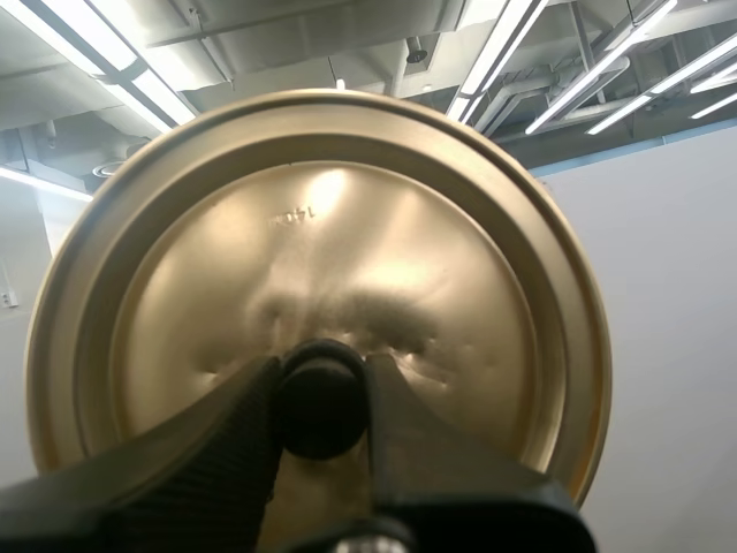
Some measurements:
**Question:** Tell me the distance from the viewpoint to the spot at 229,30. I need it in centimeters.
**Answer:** 195.3

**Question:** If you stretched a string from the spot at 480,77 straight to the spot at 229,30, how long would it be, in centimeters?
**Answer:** 156.9

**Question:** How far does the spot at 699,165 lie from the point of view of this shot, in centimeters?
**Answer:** 54.1

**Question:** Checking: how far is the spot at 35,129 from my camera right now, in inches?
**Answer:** 110.7

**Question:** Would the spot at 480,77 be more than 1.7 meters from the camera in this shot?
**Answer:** yes

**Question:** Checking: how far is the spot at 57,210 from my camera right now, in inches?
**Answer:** 129.4

